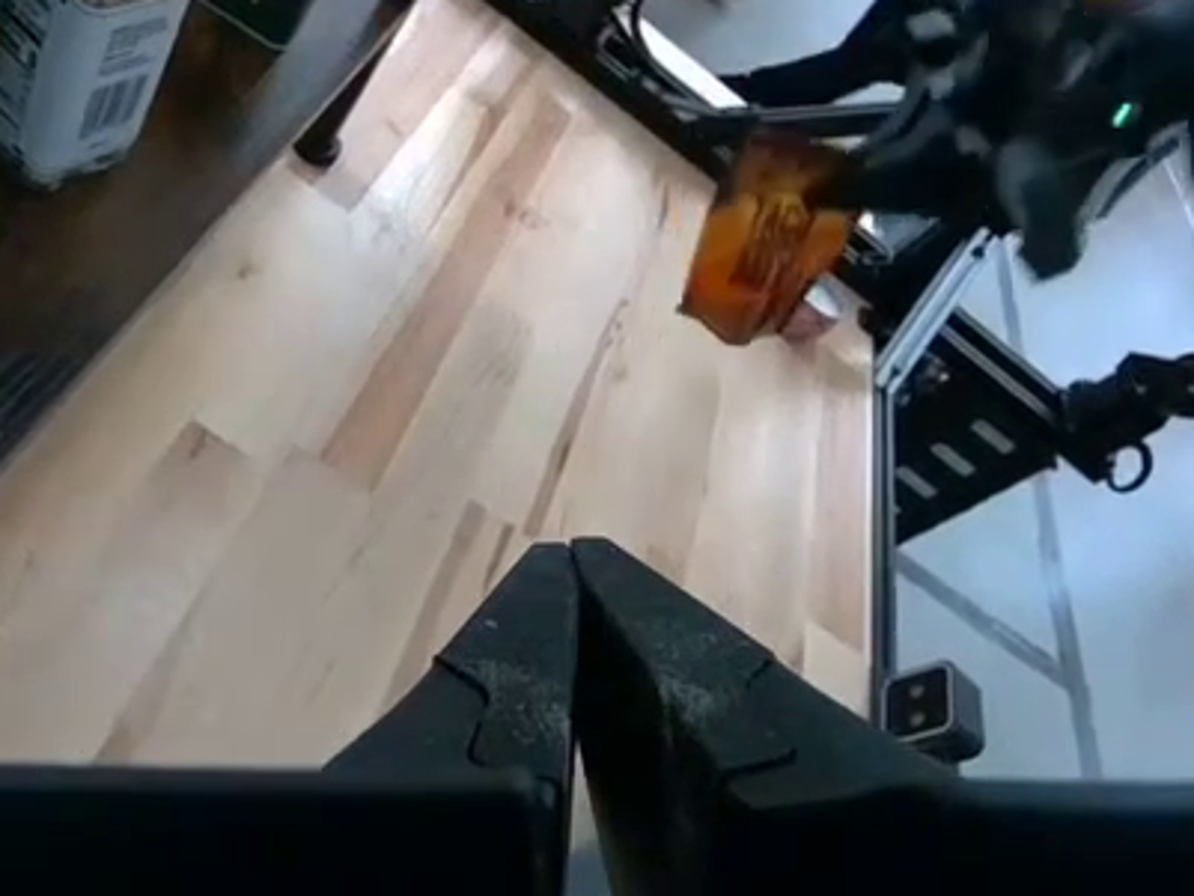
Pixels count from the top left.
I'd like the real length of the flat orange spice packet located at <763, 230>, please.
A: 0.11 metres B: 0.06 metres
A
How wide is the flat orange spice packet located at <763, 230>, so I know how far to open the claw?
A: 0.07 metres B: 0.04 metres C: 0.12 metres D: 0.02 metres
A
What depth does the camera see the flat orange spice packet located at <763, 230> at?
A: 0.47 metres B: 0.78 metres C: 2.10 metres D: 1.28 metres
A
